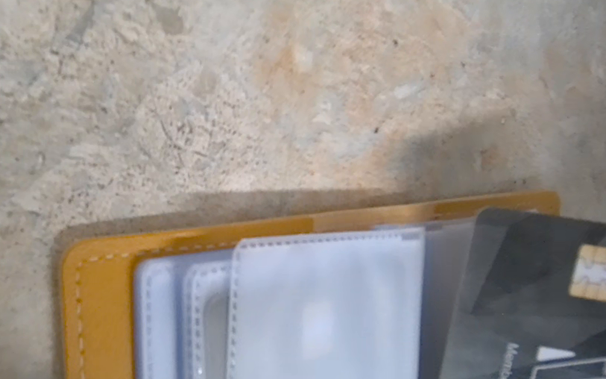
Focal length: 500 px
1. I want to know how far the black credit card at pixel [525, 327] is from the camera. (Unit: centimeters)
It's 13.8 centimeters away.
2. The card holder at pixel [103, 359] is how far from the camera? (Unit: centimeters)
8.1 centimeters, roughly.
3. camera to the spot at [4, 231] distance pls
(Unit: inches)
Roughly 2.7 inches.
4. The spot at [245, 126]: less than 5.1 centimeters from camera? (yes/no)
no
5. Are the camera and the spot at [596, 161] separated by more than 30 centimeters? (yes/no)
no
